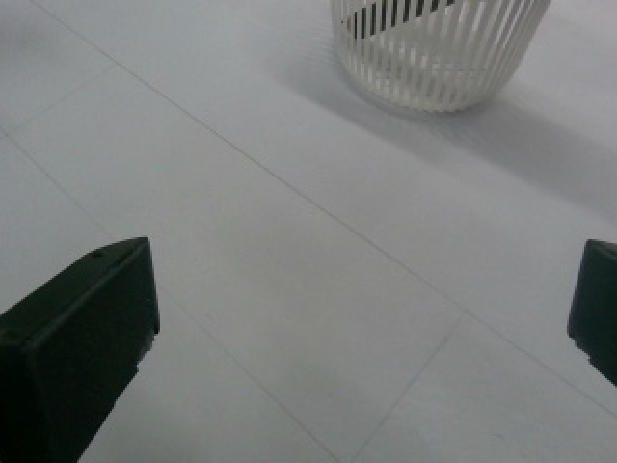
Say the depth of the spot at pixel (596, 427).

17.5 cm

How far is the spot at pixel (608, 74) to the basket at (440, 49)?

14.3 cm

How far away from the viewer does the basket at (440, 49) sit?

22.2 cm

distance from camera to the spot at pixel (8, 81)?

32.1 cm

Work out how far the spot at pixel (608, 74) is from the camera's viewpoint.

27.6 cm

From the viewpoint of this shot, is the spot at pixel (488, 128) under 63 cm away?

Yes

